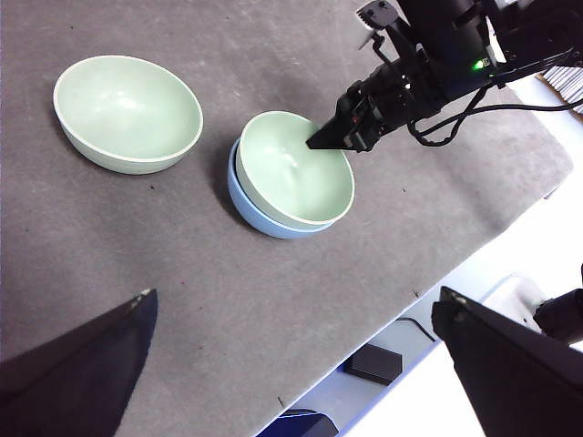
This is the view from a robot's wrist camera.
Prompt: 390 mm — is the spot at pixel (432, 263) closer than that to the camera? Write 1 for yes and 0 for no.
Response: 0

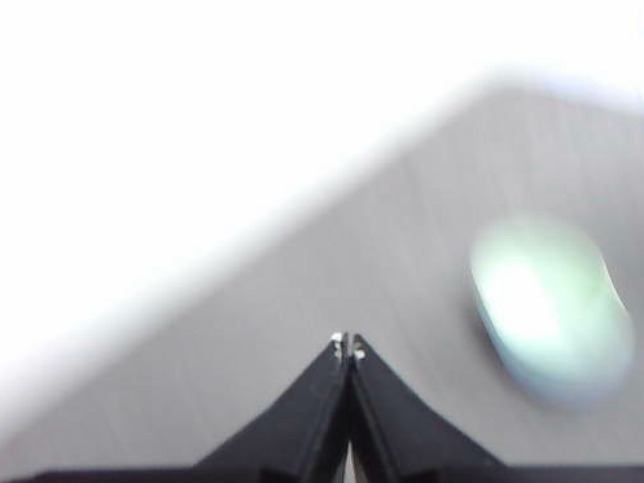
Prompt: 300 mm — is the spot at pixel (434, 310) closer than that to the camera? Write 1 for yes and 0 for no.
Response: 0

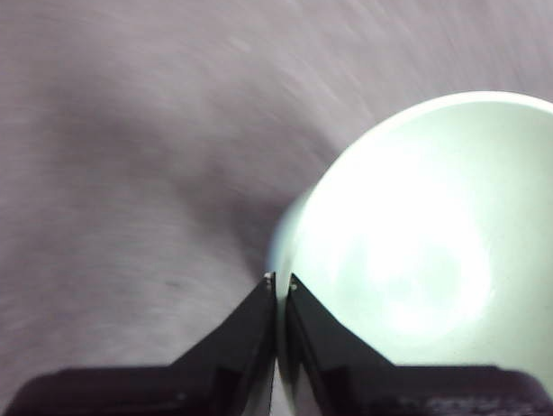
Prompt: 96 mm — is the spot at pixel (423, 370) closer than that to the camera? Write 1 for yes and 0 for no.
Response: 1

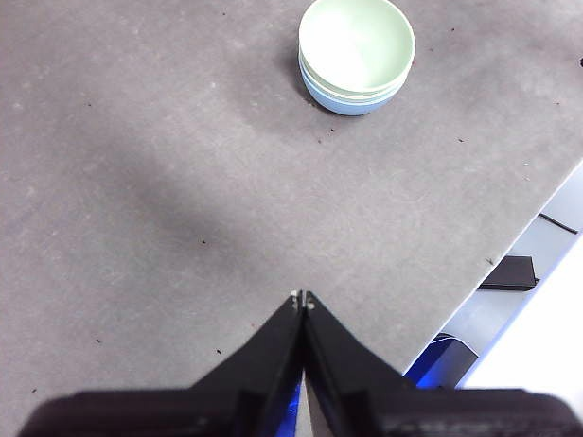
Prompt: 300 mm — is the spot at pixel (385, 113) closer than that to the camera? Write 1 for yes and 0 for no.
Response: 0

